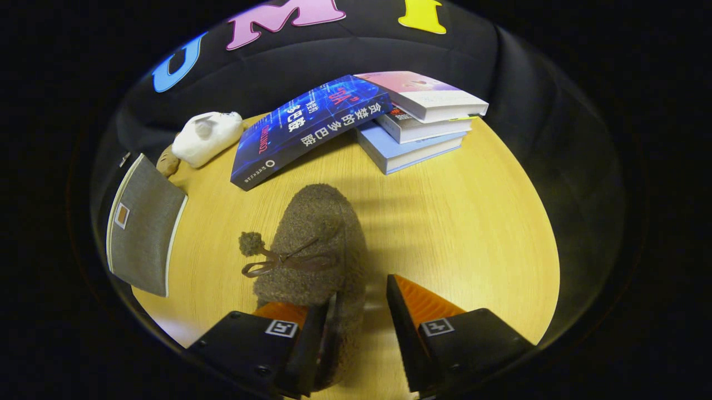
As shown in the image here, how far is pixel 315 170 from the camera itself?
0.881 feet

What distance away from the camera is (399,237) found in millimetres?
203

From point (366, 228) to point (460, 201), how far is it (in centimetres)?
13.4

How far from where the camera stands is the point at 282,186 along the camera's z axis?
0.258 m

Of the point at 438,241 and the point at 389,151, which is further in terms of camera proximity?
the point at 389,151

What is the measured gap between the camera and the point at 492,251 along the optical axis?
0.179m

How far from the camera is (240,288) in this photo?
175mm

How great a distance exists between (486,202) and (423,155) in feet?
0.412

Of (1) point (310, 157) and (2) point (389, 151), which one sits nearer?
(2) point (389, 151)

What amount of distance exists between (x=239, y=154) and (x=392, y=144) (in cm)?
25.8

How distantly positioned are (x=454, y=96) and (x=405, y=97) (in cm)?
9.2

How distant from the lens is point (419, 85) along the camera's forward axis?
0.242 meters

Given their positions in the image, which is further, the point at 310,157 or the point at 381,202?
the point at 310,157

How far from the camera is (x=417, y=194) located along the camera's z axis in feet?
0.759

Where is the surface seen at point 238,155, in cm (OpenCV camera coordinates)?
(-21.2, -10.4, 25.4)

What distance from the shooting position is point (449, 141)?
0.254 metres

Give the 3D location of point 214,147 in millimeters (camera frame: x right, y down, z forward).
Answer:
(-329, -155, 292)

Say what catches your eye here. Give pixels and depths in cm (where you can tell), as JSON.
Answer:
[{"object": "blue book", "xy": [305, 128], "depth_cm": 21.6}, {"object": "grey fabric storage box", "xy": [142, 228]}, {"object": "white plush toy", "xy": [207, 136]}, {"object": "wooden worktop", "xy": [456, 222], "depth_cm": 20.6}, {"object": "small pompom", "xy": [250, 243]}, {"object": "fuzzy brown shoe", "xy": [317, 244], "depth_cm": 13.2}]
